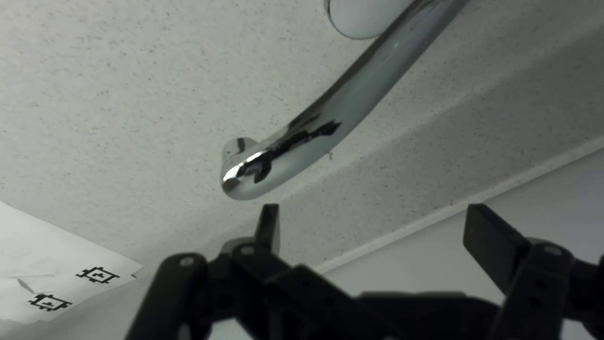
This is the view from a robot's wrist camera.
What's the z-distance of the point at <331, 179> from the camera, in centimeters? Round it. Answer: 37 cm.
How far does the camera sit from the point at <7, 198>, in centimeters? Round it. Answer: 35 cm.
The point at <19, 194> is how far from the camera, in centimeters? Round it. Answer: 34 cm.
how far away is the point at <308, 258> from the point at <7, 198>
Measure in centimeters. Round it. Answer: 31 cm.
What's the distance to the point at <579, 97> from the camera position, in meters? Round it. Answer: 0.28 m.
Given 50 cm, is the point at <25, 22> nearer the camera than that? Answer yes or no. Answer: Yes.
